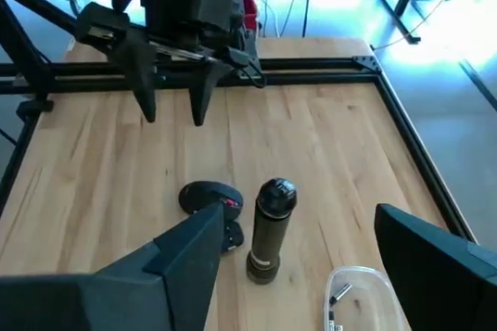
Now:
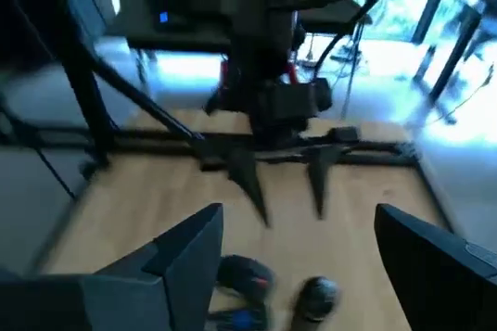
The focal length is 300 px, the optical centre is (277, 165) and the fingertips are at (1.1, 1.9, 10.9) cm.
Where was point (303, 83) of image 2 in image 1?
out of view
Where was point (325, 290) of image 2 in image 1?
[286, 189]
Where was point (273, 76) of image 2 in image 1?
out of view
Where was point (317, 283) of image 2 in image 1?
[277, 184]
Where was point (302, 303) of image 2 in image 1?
[262, 204]
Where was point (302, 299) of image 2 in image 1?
[262, 201]
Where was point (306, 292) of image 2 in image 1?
[265, 193]
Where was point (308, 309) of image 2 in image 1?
[269, 209]
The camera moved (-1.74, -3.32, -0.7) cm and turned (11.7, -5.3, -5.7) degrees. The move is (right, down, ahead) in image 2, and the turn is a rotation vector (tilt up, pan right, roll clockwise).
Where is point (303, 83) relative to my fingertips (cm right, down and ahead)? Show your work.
Match in image 1: out of view, so can't triangulate
Estimated depth: about 28.3 cm
Right of the camera = (x - centre x) * depth / focal length = (303 - 277) * 28.3 / 300 = 2.5 cm
Down from the camera = (y - centre y) * depth / focal length = (83 - 165) * 28.3 / 300 = -7.7 cm
Offset = (right, down, depth) - fingertips = (2.5, -7.7, 28.3) - (1.1, 1.9, 10.9) = (1.4, -9.6, 17.4) cm
Is that point where the fingertips would close? no
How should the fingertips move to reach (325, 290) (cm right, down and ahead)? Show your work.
Match in image 1: (286, 189)
Lens distortion: small
Without the rotation = (286, 189) rotated by (-11.7, 5.3, 5.7) degrees = (309, 255)
Disparity in y = 255 - 290 = -35 px
Pixels from centre = 255 - 165 = 90 px
Depth = (focal length * move down - pixels from centre * move ahead) / disparity = (300 * (-3.32) - 90 * (-0.7)) / (-35) = (-996 - (-63)) / (-35) = -933 / (-35) = 26.7 cm
Right of the camera = (x - centre x) * depth / focal length = (325 - 277) * 26.7 / 300 = 4.3 cm
Down from the camera = (y - centre y) * depth / focal length = (290 - 165) * 26.7 / 300 = 11.1 cm
Offset = (right, down, depth) - fingertips = (4.3, 11.1, 26.7) - (1.1, 1.9, 10.9) = (3.2, 9.2, 15.8) cm
Is that point where the fingertips would close? no
